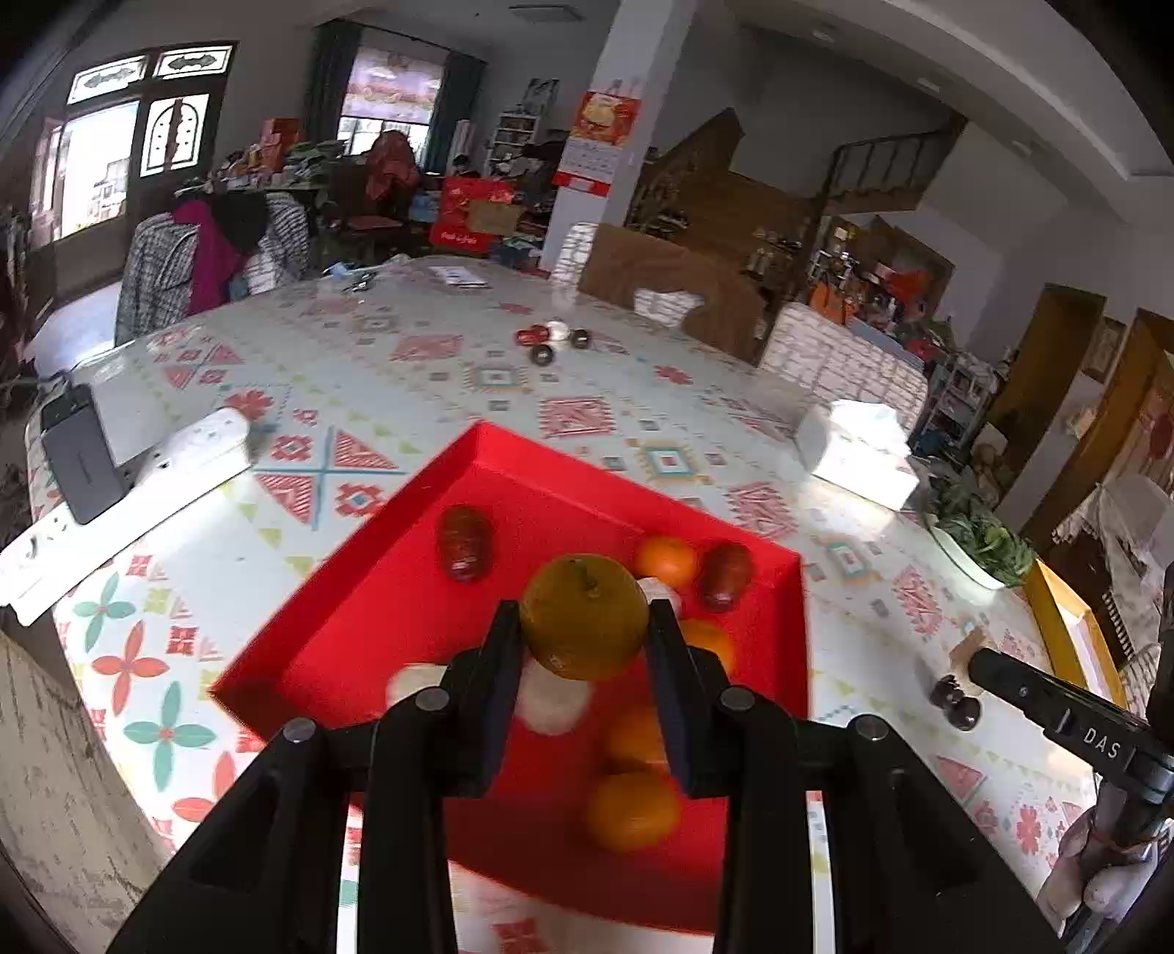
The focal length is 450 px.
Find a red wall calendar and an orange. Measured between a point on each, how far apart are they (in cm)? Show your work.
Red wall calendar: at (599, 140), depth ~ 199.6 cm
Orange: at (584, 617), depth ~ 10.3 cm
Gap across the image ~ 205.4 cm
Depth gap = 199.6 - 10.3 = 189.3 cm
Distance = sqrt(gap across the image**2 + depth gap**2) = sqrt(205.4**2 + 189.3**2) = 279.3 cm
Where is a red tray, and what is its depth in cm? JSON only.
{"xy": [382, 588], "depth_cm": 21.3}
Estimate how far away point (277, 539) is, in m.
0.215
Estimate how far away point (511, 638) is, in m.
0.103
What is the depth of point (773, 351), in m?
0.890
